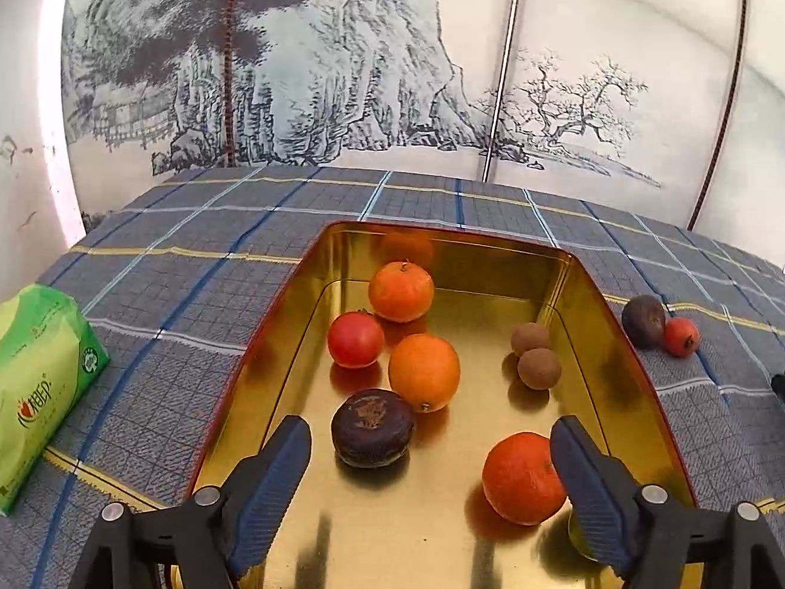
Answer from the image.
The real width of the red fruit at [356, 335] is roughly 3.0 centimeters.
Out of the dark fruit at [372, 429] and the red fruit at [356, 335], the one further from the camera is the red fruit.
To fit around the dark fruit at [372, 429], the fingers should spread 3.5 centimeters.
